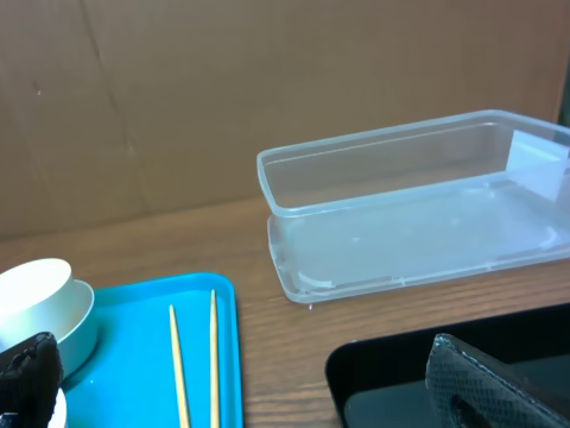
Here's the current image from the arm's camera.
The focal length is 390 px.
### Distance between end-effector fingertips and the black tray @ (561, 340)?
29.7 cm

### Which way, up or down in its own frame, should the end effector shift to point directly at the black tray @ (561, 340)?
down

